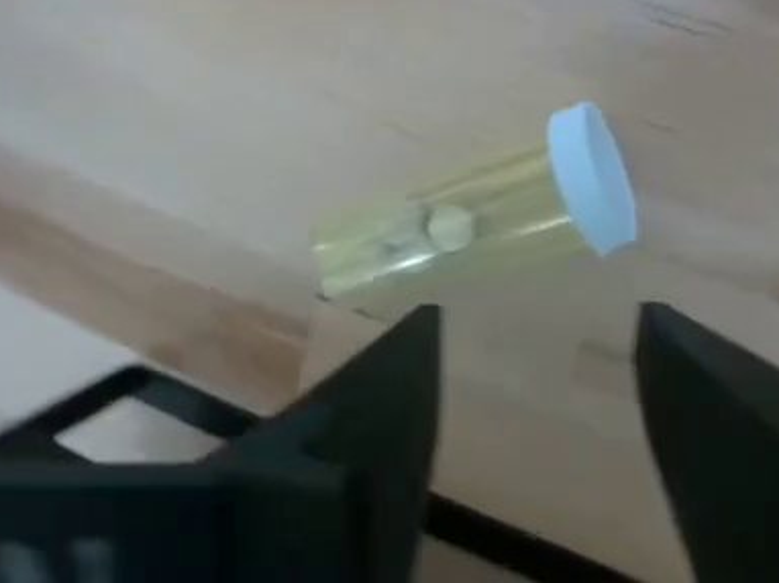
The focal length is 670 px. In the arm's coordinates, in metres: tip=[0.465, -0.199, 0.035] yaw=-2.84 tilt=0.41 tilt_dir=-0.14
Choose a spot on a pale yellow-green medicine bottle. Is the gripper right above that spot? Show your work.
Pale yellow-green medicine bottle: pixel (537, 206)
Where the gripper would land: (583, 278)
Offset right in the image ≈ -0.010 m
Offset up in the image ≈ 0.016 m
Image right, in the arm's axes = (cos(yaw), sin(yaw)) = (cos(-2.84), sin(-2.84)) = (-0.955, -0.297)
Image up, in the arm's axes = (-sin(yaw), cos(yaw)) = (0.297, -0.955)
Move = offset right × image right + offset up × image up = -0.010 × (-0.955, -0.297) + 0.016 × (0.297, -0.955) = (0.014, -0.012) m
Target = tip + move = (0.465, -0.199) + (0.014, -0.012) = (0.479, -0.211) m
Length of the move = √(0.014² + (-0.012)²) = 0.018 m
Lined up (within 0.02 m)? 0.018 < 0.02, so yes
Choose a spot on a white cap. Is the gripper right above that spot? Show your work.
White cap: pixel (590, 176)
Where the gripper would land: (583, 278)
Offset right in the image ≈ 0.005 m
Offset up in the image ≈ 0.025 m
Image right, in the arm's axes = (cos(yaw), sin(yaw)) = (cos(-2.84), sin(-2.84)) = (-0.955, -0.297)
Image up, in the arm's axes = (-sin(yaw), cos(yaw)) = (0.297, -0.955)
Move = offset right × image right + offset up × image up = 0.005 × (-0.955, -0.297) + 0.025 × (0.297, -0.955) = (0.003, -0.025) m
Target = tip + move = (0.465, -0.199) + (0.003, -0.025) = (0.468, -0.224) m
Length of the move = √(0.003² + (-0.025)²) = 0.025 m
Lined up (within 0.02 m)? 0.025 ≥ 0.02, so no
